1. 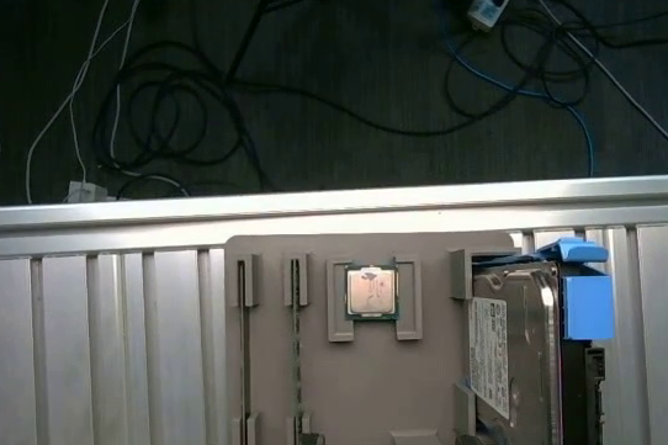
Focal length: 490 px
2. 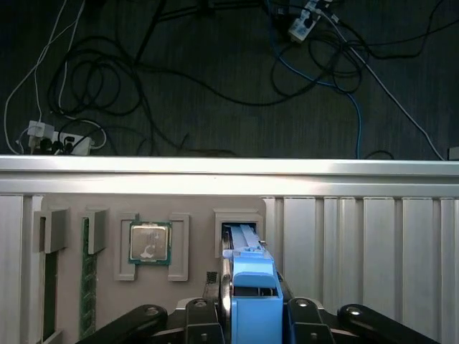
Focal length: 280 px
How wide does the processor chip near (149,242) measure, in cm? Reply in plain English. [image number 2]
I'd say 3.6 centimeters.

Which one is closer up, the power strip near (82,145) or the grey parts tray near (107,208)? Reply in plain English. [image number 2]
Should be the grey parts tray.

